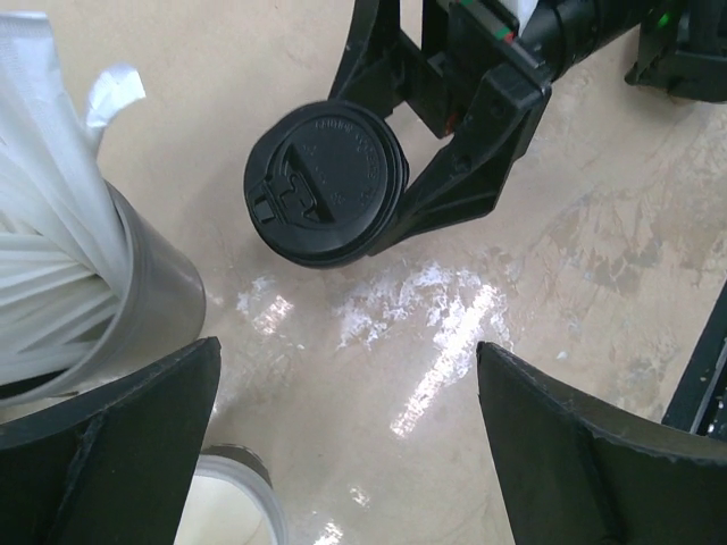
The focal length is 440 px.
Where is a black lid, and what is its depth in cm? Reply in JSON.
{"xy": [326, 173], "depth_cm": 22.6}
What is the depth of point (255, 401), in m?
0.327
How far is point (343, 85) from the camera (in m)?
0.239
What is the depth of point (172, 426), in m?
0.110
